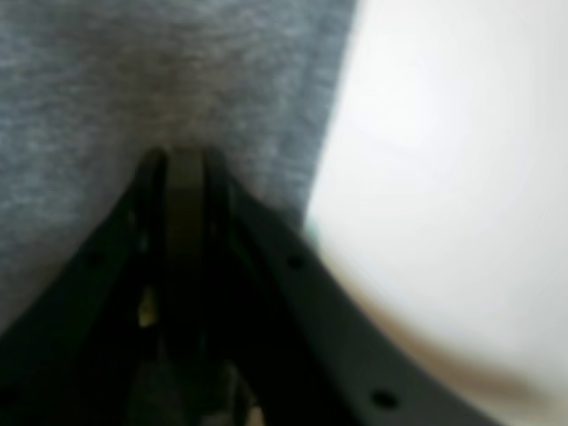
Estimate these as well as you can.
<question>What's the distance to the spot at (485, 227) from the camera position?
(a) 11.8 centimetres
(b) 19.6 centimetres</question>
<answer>(a) 11.8 centimetres</answer>
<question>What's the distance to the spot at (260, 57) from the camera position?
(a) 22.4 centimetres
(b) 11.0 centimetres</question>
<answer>(b) 11.0 centimetres</answer>
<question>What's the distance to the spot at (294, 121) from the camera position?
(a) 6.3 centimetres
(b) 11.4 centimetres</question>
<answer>(b) 11.4 centimetres</answer>
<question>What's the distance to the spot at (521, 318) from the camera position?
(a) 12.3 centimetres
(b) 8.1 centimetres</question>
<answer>(a) 12.3 centimetres</answer>
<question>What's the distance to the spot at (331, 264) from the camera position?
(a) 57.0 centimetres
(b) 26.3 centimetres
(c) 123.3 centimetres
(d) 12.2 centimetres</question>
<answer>(d) 12.2 centimetres</answer>
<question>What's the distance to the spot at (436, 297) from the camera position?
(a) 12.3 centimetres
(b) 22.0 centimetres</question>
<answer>(a) 12.3 centimetres</answer>
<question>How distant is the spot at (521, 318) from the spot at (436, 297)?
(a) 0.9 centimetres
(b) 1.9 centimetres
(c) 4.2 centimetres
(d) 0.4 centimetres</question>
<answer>(b) 1.9 centimetres</answer>
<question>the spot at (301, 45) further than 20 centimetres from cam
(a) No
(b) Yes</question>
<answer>(a) No</answer>
